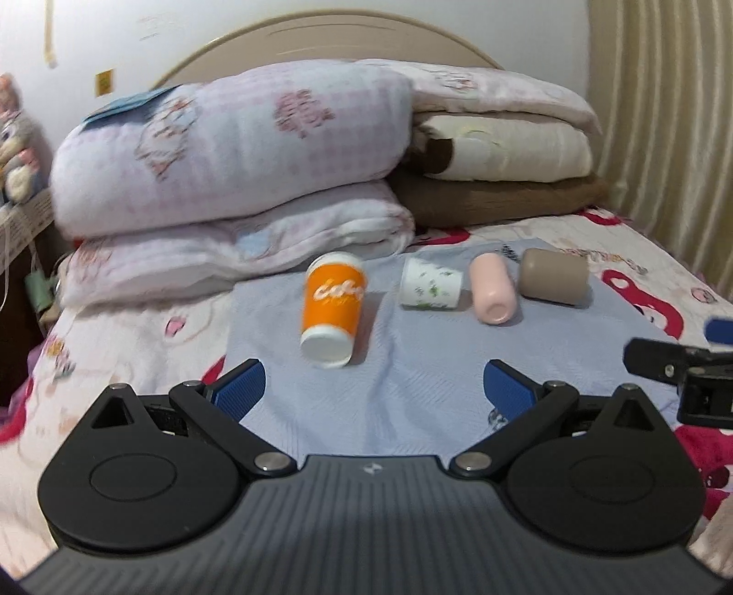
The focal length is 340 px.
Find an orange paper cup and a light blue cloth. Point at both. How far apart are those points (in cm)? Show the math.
Orange paper cup: at (332, 309), depth: about 39.0 cm
Light blue cloth: at (412, 394), depth: about 35.6 cm
Difference across the image: about 12.7 cm
Depth difference = 39.0 - 35.6 = 3.4 cm
Total distance = sqrt(difference across the image^2 + depth difference^2) = sqrt(12.7^2 + 3.4^2) = 13.1 cm
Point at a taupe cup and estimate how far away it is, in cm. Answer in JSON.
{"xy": [555, 276], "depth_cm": 44.8}
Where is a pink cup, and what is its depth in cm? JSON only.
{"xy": [491, 289], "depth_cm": 43.1}
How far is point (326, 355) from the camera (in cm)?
38.6
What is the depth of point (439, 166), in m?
0.660
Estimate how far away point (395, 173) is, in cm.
73.5
